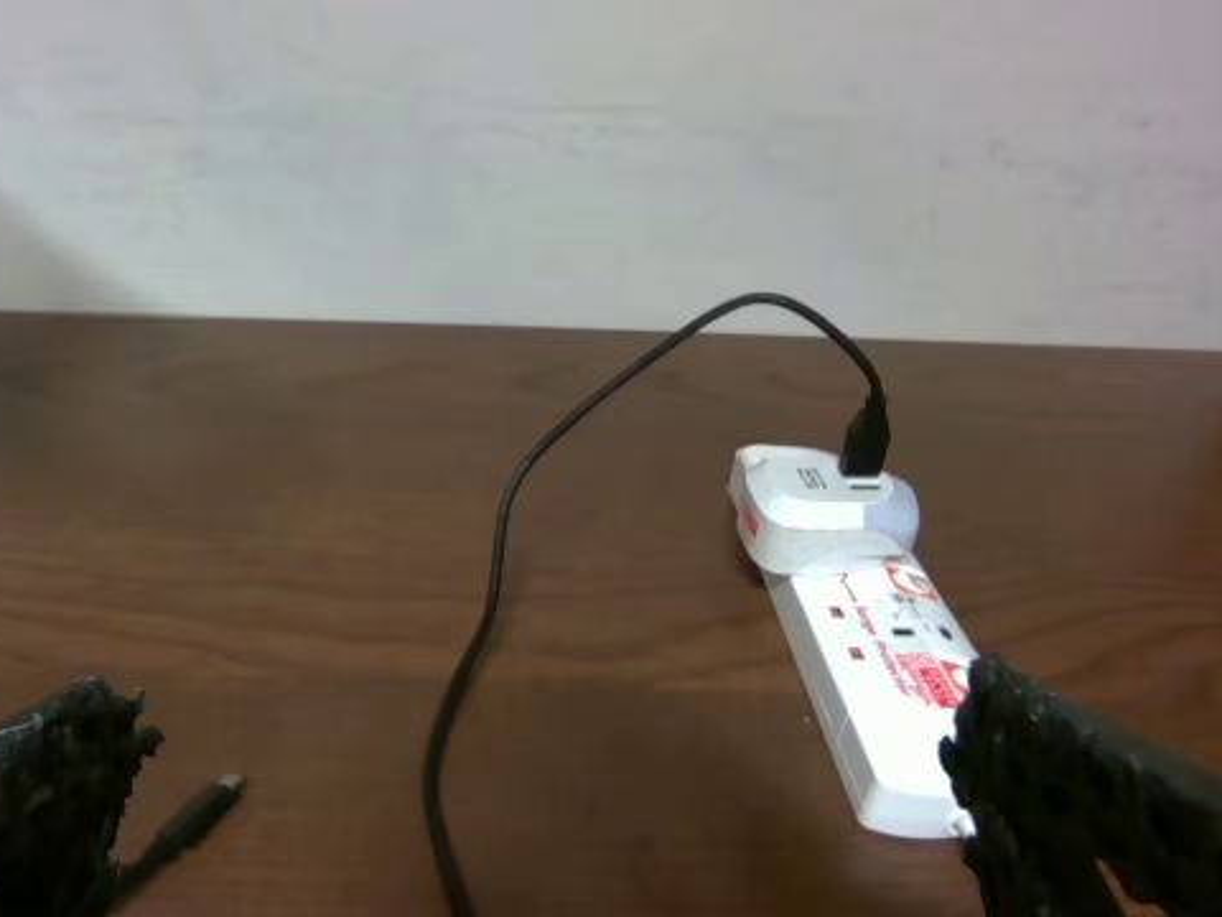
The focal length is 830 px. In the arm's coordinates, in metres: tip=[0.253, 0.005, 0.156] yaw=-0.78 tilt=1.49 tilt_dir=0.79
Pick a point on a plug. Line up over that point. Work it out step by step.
Plug: at (856, 459)
Spot straight below the gripper: below the image
Offset right in the image ≈ 0.141 m
Offset up in the image ≈ 0.240 m
Image right, in the arm's axes = (cos(yaw), sin(yaw)) = (cos(-0.78), sin(-0.78)) = (0.711, -0.703)
Image up, in the arm's axes = (-sin(yaw), cos(yaw)) = (0.703, 0.711)
Move = offset right · image right + offset up · image up = 0.141 · (0.711, -0.703) + 0.240 · (0.703, 0.711) = (0.269, 0.072) m
Target = tip + move = (0.253, 0.005) + (0.269, 0.072) = (0.522, 0.077) m
Length of the move = √(0.269² + 0.072²) = 0.278 m
Lined up before moving (within 0.02 m)? 0.278 ≥ 0.02, so no
